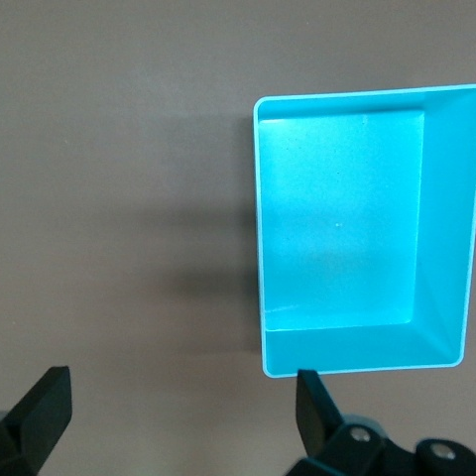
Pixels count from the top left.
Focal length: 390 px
(1) What planar nudge makes the fingers point straight at the blue box located at (448, 239)?
(a) left by 298 mm, up by 25 mm
(b) right by 298 mm, down by 25 mm
(c) left by 298 mm, down by 25 mm
(d) right by 298 mm, up by 25 mm
Solution: d
(2) How far does the camera sit from the blue box located at (448, 239)?
(a) 841 mm
(b) 459 mm
Solution: b
